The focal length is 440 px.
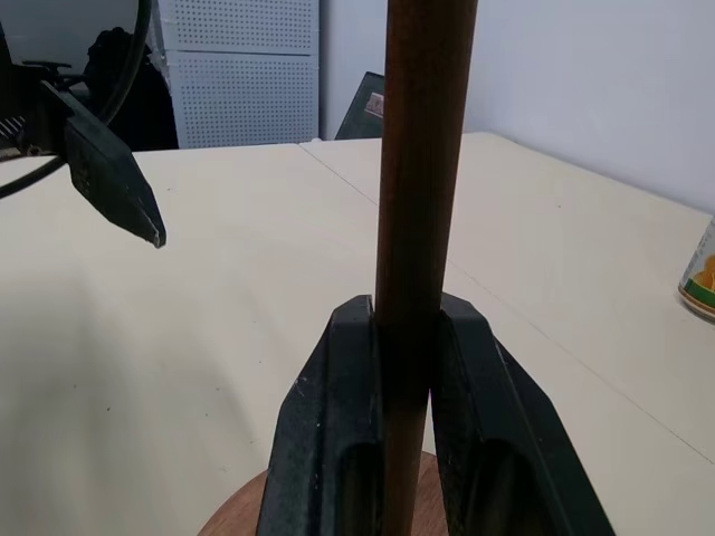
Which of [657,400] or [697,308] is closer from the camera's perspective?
[657,400]

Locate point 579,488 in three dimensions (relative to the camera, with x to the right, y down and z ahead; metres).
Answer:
(0.030, 0.029, 0.056)

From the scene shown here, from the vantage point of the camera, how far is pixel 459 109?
68 millimetres

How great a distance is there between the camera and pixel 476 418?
0.061 m

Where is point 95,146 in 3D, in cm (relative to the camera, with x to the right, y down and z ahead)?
(-8.3, -3.9, 14.1)

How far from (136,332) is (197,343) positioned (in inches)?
1.61

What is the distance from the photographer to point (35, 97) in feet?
0.507

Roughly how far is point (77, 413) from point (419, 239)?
229 millimetres

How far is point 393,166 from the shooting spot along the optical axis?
70 mm

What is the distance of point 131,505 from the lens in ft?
0.615

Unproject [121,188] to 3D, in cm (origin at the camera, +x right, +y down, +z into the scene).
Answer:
(-7.4, -2.6, 14.1)

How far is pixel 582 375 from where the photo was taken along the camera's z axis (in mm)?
277

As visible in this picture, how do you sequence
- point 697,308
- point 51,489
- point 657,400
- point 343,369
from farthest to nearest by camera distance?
point 697,308 > point 657,400 > point 51,489 > point 343,369

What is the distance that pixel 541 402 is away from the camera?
0.064 meters

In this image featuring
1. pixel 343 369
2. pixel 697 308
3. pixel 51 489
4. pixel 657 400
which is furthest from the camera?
pixel 697 308

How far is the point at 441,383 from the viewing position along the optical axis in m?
0.077

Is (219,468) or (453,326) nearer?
(453,326)

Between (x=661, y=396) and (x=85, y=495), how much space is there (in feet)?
1.032

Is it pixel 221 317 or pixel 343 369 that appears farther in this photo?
pixel 221 317

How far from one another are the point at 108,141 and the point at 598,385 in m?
0.288

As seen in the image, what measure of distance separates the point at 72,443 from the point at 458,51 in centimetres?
23.9

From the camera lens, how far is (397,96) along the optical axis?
67 mm

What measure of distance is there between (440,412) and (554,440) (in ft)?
0.069
